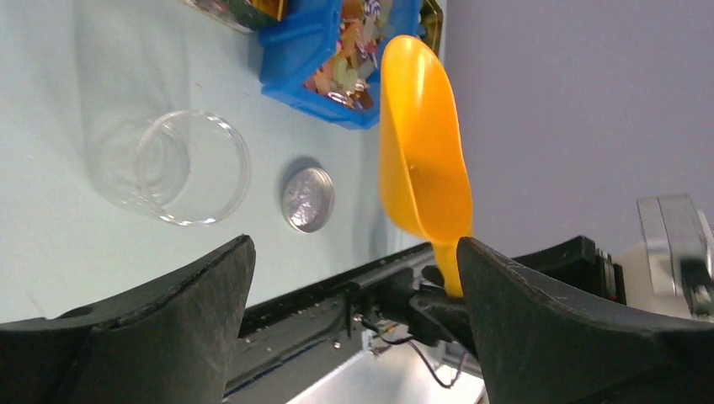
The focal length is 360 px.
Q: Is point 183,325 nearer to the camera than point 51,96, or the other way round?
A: point 183,325
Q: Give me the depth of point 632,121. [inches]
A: approx. 25.7 inches
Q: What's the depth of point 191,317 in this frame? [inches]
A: approx. 3.7 inches
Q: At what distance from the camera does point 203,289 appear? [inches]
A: approx. 3.9 inches
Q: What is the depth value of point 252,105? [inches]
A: approx. 15.8 inches
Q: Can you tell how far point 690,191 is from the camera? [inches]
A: approx. 24.3 inches
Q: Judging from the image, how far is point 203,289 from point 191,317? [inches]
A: approx. 0.3 inches
